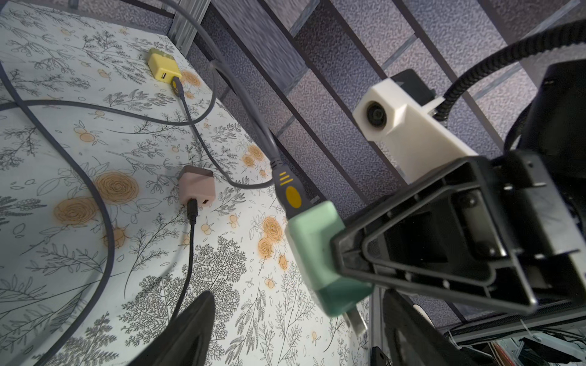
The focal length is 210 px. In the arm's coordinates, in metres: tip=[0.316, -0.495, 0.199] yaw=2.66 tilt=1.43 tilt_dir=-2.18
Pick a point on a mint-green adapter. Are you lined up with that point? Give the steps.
Mint-green adapter: pixel (317, 253)
Spot straight below the gripper: (296, 298)
Gap right in the image ≈ -0.004 m
Gap up in the image ≈ 0.010 m
Image right, in the arm's axes = (cos(yaw), sin(yaw)) = (cos(2.66), sin(2.66)) = (-0.886, 0.463)
Image up, in the arm's axes = (-sin(yaw), cos(yaw)) = (-0.463, -0.886)
Move = gap right · image right + gap up · image up = -0.004 · (-0.886, 0.463) + 0.010 · (-0.463, -0.886) = (-0.001, -0.011) m
New position = tip + move = (0.316, -0.495) + (-0.001, -0.011) = (0.315, -0.506) m
Distance to move = √((-0.001)² + (-0.011)²) = 0.011 m
Lined up (within 0.02 m)? 0.011 < 0.02, so yes
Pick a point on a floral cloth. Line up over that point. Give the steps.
Floral cloth: pixel (63, 253)
Spot straight below the gripper: (296, 298)
Gap right in the image ≈ -0.114 m
Gap up in the image ≈ 0.058 m
Image right, in the arm's axes = (cos(yaw), sin(yaw)) = (cos(2.66), sin(2.66)) = (-0.886, 0.463)
Image up, in the arm's axes = (-sin(yaw), cos(yaw)) = (-0.463, -0.886)
Move = gap right · image right + gap up · image up = -0.114 · (-0.886, 0.463) + 0.058 · (-0.463, -0.886) = (0.074, -0.104) m
New position = tip + move = (0.316, -0.495) + (0.074, -0.104) = (0.390, -0.599) m
Distance to move = √(0.074² + (-0.104)²) = 0.128 m
Lined up already (within 0.02 m)? 0.128 ≥ 0.02, so no
